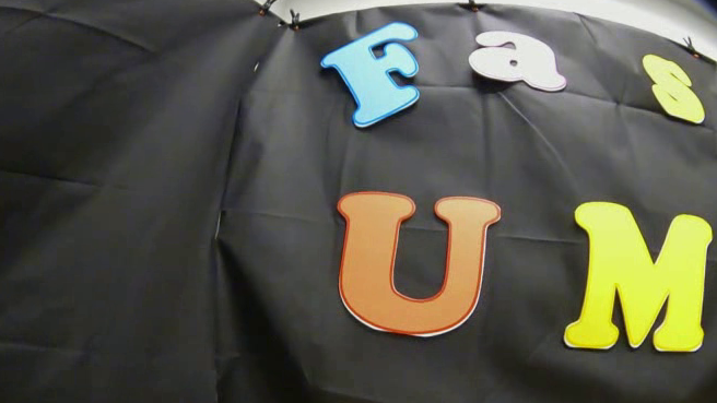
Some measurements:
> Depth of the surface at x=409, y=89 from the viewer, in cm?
78.1 centimeters
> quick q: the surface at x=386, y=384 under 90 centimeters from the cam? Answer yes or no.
yes
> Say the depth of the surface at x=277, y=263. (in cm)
68.5 centimeters
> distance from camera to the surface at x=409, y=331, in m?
0.617 meters
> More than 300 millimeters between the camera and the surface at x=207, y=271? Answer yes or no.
yes
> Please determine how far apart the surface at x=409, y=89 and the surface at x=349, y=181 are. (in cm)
29.6 centimeters
